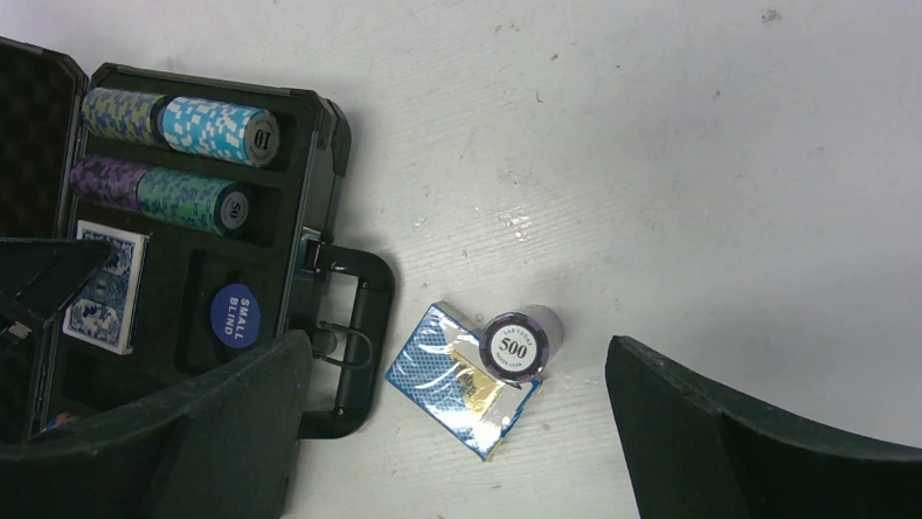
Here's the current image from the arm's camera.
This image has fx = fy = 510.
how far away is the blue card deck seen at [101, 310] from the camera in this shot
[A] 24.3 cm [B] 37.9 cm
[B]
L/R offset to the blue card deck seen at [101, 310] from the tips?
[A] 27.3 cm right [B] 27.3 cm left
[B]
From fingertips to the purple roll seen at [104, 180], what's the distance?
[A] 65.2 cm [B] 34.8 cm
[B]
